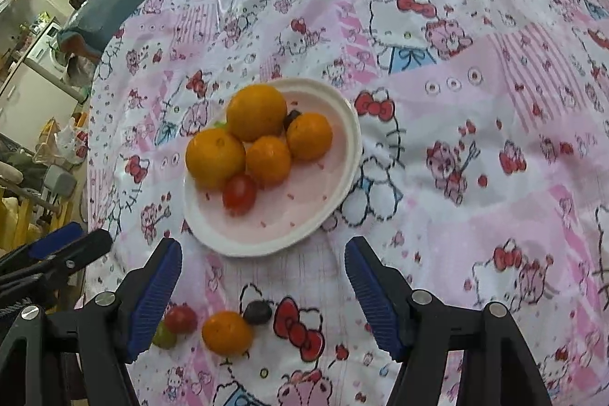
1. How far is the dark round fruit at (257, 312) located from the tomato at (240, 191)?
11.3cm
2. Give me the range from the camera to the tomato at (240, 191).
27.1cm
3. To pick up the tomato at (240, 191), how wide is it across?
3.3cm
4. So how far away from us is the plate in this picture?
25.6cm
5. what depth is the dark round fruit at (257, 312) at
21.6cm
